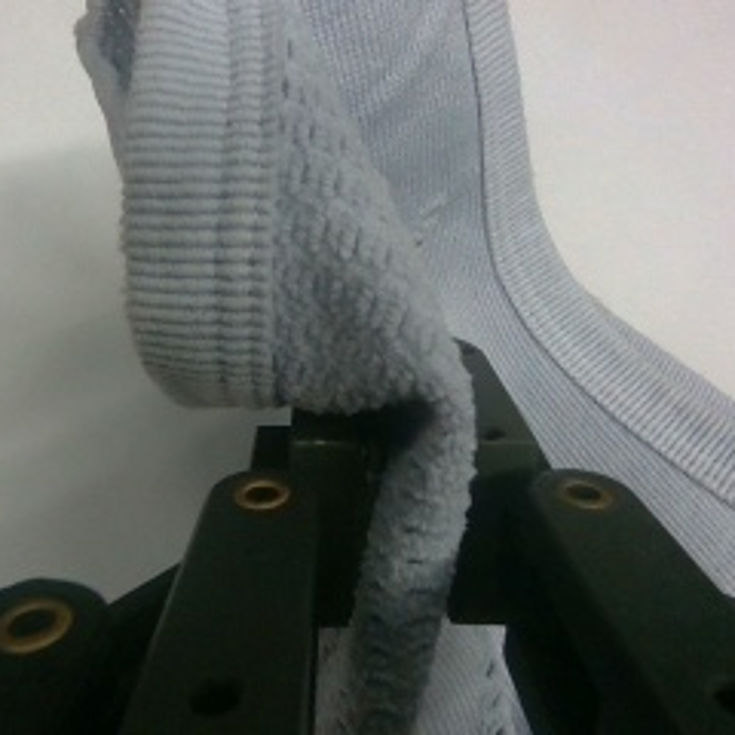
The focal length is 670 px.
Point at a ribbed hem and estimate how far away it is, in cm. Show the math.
Location: (197, 160)
Endpoints: (127, 204), (274, 203)
Apparent span = √((274 − 127)² + (204 − 203)²) = 147 px
True span ≈ 1.7 cm
Distance = focal length × true span ÷ apparent span = 670 × 1.7 ÷ 147 = 7.7 cm
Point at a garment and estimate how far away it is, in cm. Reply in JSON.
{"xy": [301, 114], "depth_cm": 7.6}
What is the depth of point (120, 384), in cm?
19.8
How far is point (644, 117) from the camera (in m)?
0.325
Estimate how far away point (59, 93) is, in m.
0.234
